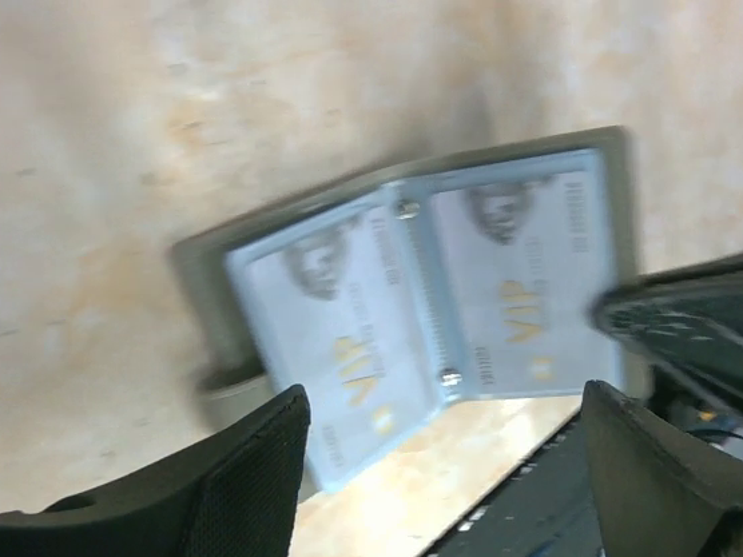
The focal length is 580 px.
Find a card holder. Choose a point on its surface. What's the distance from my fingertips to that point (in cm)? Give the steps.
Where the fingertips would meet: pixel (449, 395), depth: about 14.9 cm
Card holder: pixel (398, 293), depth: about 21.1 cm
Forward = object depth - fingertip depth = 21.1 - 14.9 = 6.2 cm
Right of the fingertips: about -1.8 cm
Down from the fingertips: about -2.9 cm
Distance = sqrt(forward^2 + right^2 + down^2) = sqrt(6.2^2 + (-1.8)^2 + (-2.9)^2) = 7.1 cm
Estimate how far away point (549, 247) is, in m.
0.201
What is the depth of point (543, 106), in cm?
25.8
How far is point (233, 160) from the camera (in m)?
0.176
